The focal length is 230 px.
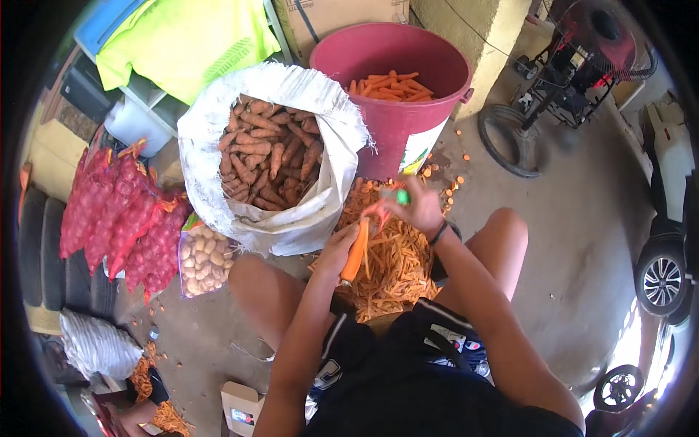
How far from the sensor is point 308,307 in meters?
0.388

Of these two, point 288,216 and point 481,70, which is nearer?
point 288,216

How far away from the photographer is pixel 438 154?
3.261 ft

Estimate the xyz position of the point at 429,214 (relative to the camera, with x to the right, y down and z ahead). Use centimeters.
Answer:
(13.7, -2.0, 42.3)

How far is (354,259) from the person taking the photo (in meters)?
0.431

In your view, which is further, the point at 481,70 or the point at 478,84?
the point at 478,84

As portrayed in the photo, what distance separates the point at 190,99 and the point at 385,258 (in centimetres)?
96.5

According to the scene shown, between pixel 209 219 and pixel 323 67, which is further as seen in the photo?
pixel 323 67

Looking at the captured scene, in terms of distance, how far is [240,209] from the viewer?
54.7cm

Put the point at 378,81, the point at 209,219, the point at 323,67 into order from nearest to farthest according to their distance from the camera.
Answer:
the point at 209,219
the point at 323,67
the point at 378,81

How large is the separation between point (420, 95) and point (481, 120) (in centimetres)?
57.9

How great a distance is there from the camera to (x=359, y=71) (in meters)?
0.710

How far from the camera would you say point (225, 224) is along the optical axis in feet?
1.603

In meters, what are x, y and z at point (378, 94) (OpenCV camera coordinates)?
(0.075, -0.500, 0.755)

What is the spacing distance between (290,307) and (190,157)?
437 mm

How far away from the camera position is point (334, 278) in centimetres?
41.6

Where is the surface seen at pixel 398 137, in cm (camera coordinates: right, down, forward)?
(10.9, -24.4, 58.4)

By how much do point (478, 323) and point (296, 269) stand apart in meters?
0.805

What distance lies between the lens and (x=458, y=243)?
15.60 inches

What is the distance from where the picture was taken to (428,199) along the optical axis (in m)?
0.414

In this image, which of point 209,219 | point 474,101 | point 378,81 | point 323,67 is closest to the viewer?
point 209,219

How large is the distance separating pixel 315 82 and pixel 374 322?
1.979ft

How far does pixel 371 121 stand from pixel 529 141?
3.655ft
